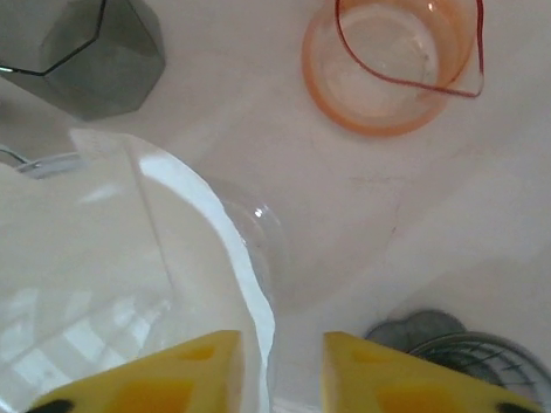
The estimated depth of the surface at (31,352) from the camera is 14.0 cm.
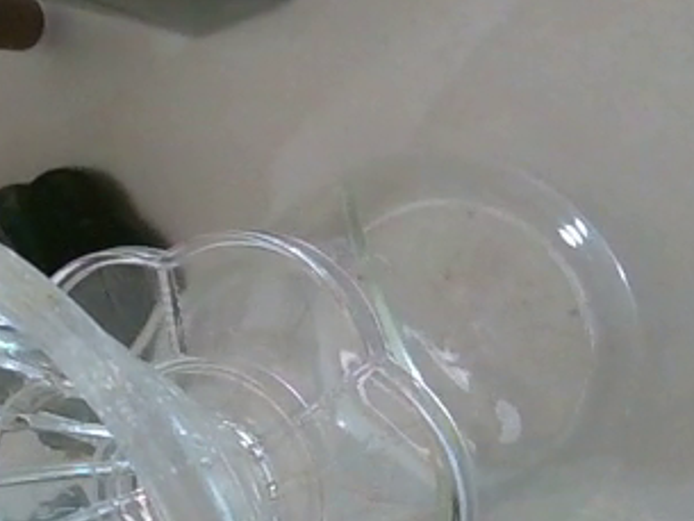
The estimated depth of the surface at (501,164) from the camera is 26.0 cm.
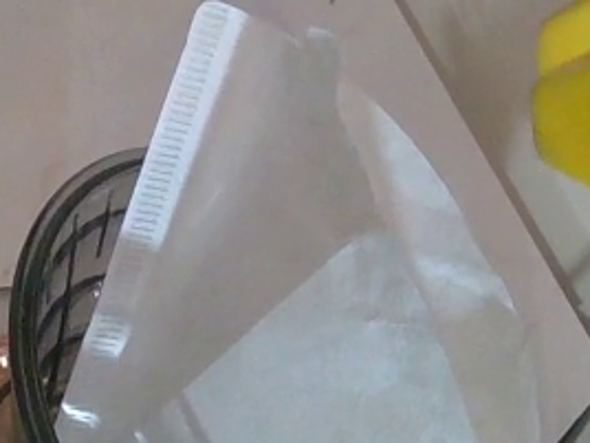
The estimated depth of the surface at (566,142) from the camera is 15.0 cm.
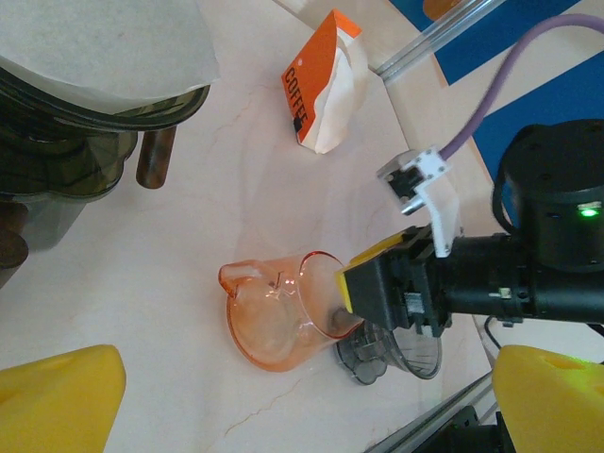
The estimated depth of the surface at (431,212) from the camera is 25.3 cm.
